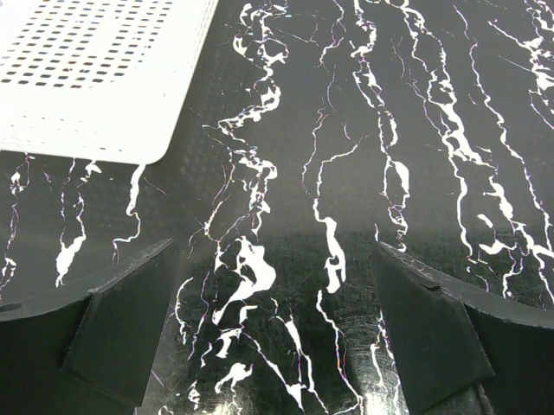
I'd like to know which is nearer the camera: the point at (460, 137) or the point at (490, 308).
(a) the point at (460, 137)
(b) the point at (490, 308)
(b)
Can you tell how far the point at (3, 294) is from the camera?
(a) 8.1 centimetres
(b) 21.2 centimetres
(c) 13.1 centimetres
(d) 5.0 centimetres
(b)
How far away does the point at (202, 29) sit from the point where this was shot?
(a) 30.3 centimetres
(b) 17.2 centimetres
(a)
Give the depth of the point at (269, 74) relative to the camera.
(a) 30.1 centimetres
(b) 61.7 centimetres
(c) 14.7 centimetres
(a)
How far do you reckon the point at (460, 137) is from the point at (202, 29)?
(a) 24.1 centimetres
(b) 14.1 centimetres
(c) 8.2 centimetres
(a)
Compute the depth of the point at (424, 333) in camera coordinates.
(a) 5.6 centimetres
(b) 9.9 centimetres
(b)
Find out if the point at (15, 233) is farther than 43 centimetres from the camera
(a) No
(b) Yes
(a)
